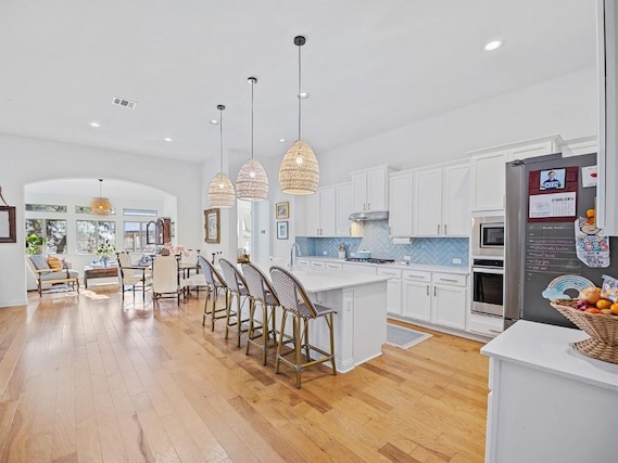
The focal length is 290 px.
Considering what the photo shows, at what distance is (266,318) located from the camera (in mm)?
2979

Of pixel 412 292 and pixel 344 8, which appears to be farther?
pixel 412 292

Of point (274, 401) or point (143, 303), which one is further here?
point (143, 303)

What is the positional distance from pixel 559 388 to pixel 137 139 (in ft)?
21.2

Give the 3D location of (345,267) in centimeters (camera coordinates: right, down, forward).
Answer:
(63, 62, 516)

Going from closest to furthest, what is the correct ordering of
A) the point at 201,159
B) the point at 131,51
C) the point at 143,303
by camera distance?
the point at 131,51 < the point at 143,303 < the point at 201,159

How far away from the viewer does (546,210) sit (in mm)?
1554

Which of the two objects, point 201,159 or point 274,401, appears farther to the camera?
point 201,159

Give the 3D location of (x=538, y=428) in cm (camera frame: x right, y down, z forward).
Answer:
(85, 74, 115)

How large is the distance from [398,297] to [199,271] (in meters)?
4.64

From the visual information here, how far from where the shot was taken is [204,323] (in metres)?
4.21

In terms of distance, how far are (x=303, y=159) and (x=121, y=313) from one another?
13.6 feet

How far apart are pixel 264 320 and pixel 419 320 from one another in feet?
7.65

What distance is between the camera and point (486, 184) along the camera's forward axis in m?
3.63

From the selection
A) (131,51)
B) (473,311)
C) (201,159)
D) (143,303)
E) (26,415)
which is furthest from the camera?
(201,159)

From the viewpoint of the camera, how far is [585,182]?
146cm

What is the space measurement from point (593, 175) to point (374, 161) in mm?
4116

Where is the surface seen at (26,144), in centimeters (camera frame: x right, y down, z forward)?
(-531, -163, 526)

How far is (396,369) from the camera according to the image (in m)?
2.92

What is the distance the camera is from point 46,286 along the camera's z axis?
6769mm

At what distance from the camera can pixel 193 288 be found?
6780 mm

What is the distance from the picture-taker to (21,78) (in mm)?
3243

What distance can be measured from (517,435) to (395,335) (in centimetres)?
274
